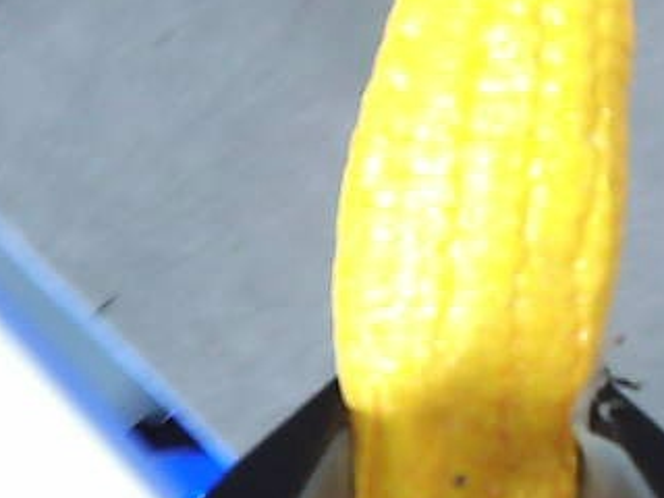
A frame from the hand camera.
Q: What distance separates the corn near <480, 266> from the camera? Roughly is fine.
A: Approximately 11 cm
Q: Check whether the distance from the camera to pixel <75, 299> exceeds 20 cm.
A: Yes
Q: In this picture, how far from the camera is pixel <167, 391>? Roughly is fine.
A: Approximately 36 cm
Q: the depth at pixel <187, 250>? Roughly is fine.
A: Approximately 36 cm
